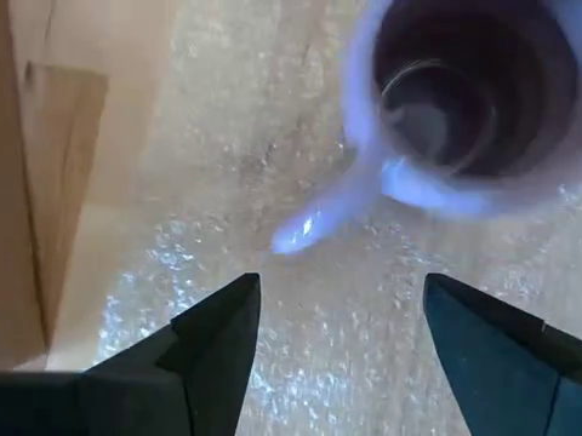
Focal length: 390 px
measured depth of the spot at pixel column 233, row 274 (millimeters)	224
camera-to-spot at pixel column 23, row 311 distance (millimeters)	208
camera depth of the spot at pixel column 119, row 196 (millimeters)	226
the spot at pixel column 87, row 334 distance from lens (millimeters)	221
the spot at pixel column 53, row 310 to the spot at pixel column 119, row 196 dist (millimeters)	72
measured depth of the spot at pixel column 53, row 310 (millimeters)	221
the spot at pixel column 401, row 395 depth estimate (millimeters)	222
